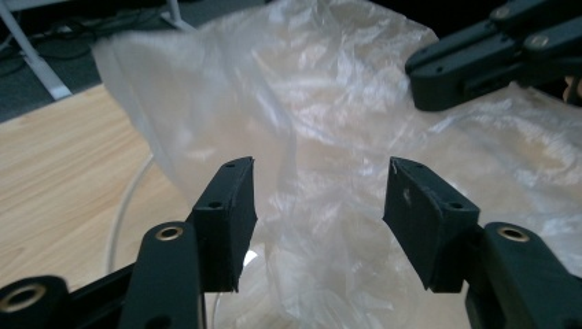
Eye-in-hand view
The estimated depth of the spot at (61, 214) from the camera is 271mm.
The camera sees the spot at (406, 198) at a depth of 85mm.
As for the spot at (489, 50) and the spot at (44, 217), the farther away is the spot at (44, 217).
